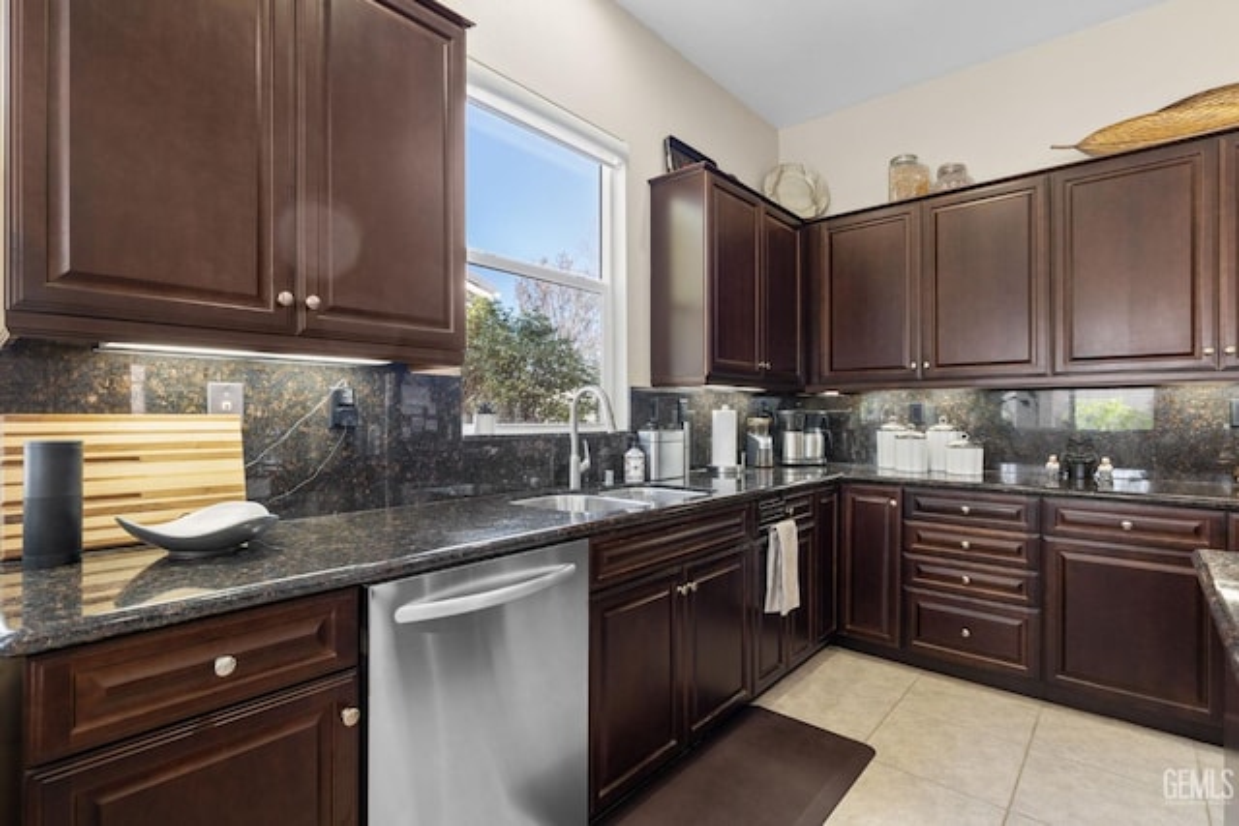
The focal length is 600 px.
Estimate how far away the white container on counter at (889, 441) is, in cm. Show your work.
Endpoints: (896, 422), (879, 468)
Real size ≈ 28.3 cm
Size in pixels = √((896 − 879)² + (468 − 422)²) = 49 px
Depth = focal length × real size / size in pixels = 600 × 28.3 / 49 = 346.5 cm
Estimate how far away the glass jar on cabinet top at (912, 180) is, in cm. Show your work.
Endpoints: (908, 153), (908, 199)
Real size ≈ 26.9 cm
Size in pixels = 199 − 153 = 46 px
Depth = focal length × real size / size in pixels = 600 × 26.9 / 46 = 350.9 cm
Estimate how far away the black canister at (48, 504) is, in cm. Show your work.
Endpoints: (53, 440), (51, 567)
Real size ≈ 24.9 cm
Size in pixels = √((53 − 51)² + (567 − 440)²) = 127 px
Depth = focal length × real size / size in pixels = 600 × 24.9 / 127 = 117.6 cm
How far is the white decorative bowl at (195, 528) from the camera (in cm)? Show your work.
Endpoints: (130, 535), (277, 516)
Real size ≈ 32.3 cm
Size in pixels = √((277 − 130)² + (535 − 516)²) = 148 px
Depth = focal length × real size / size in pixels = 600 × 32.3 / 148 = 130.9 cm
